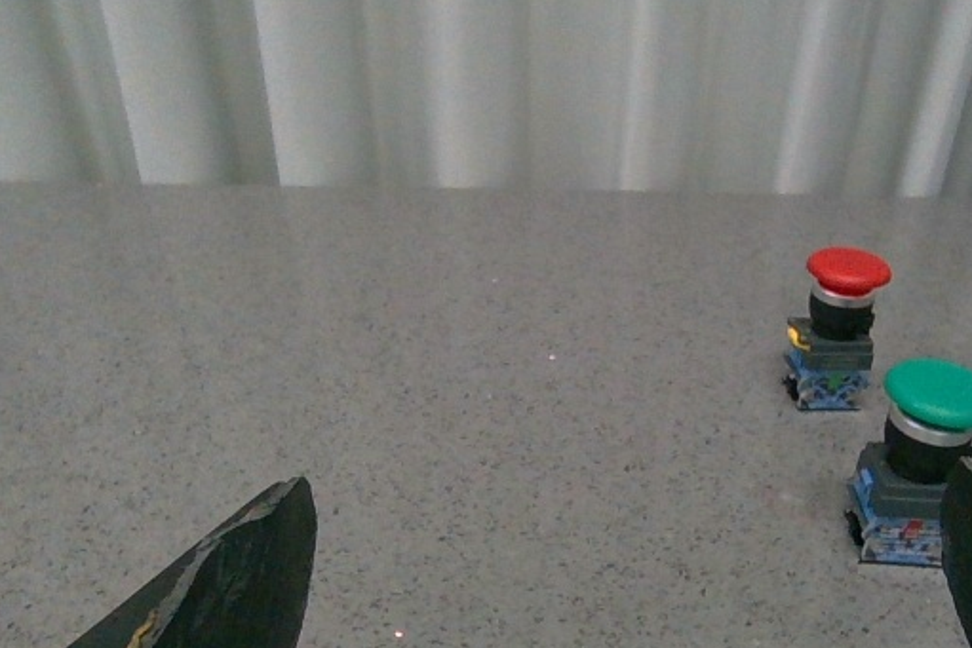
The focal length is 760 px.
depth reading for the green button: 27 cm
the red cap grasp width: 4 cm
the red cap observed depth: 35 cm
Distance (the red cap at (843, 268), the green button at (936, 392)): 10 cm
